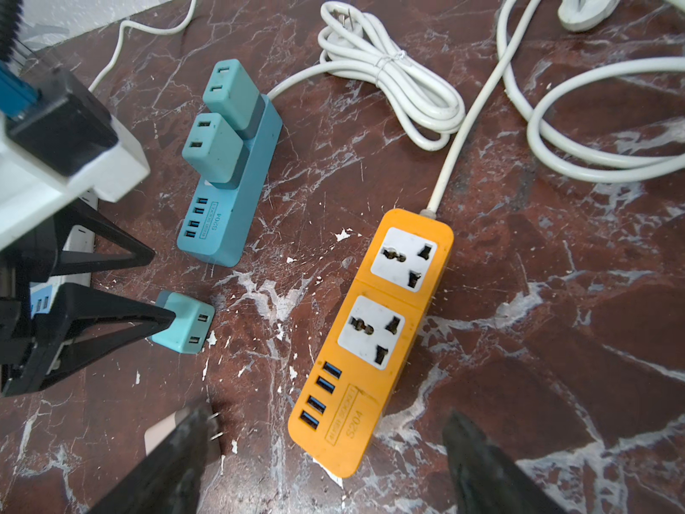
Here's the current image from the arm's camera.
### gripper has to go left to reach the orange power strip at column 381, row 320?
nope

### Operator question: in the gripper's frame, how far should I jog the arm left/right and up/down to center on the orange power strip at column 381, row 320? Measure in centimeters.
3.6 right / 2.8 down

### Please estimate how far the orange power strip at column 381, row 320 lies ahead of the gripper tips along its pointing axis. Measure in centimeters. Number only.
8.8

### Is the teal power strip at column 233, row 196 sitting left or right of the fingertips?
left

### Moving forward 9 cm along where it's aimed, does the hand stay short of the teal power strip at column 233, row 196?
yep

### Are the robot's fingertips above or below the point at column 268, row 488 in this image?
above

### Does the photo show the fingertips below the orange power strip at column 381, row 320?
yep

